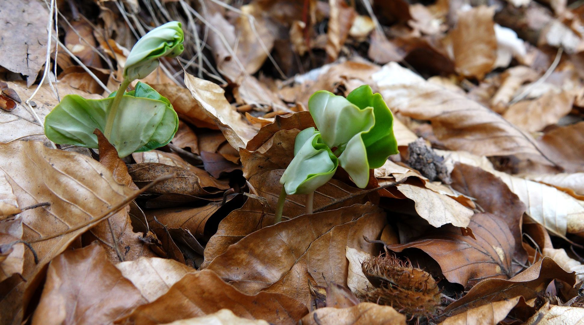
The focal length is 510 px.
Input: Tell me the actual length of the spiky beech nut husk.
1) 0.6 in
2) 1.0 in
3) 1.6 in
4) 2.5 in
Output: 2
Input: How far into the scene is the green plant stem seen at column 115, row 107, counting from the camera?
1) 2.9 in
2) 6.1 in
3) 0.7 in
4) 1.4 in
Output: 2
Input: distance the pale dried leaf seen at column 153, row 274 and the green plant stem seen at column 115, row 107
1) 1.0 in
2) 2.0 in
3) 4.3 in
4) 0.5 in
Output: 2
